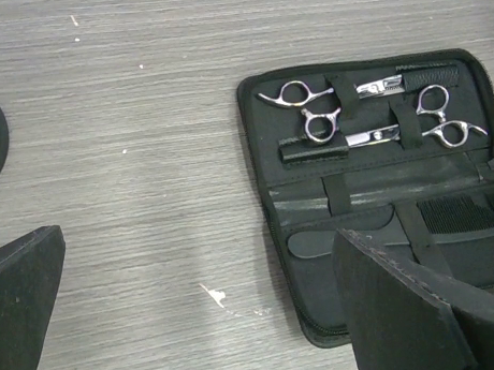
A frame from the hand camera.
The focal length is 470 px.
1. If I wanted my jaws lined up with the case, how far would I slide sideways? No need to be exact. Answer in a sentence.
Seen from the wrist camera, the case is offset from the fingertips by 192 mm to the right.
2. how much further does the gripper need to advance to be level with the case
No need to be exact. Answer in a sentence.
Along the gripper's pointing direction, the case lies ahead of the fingertips by 136 mm.
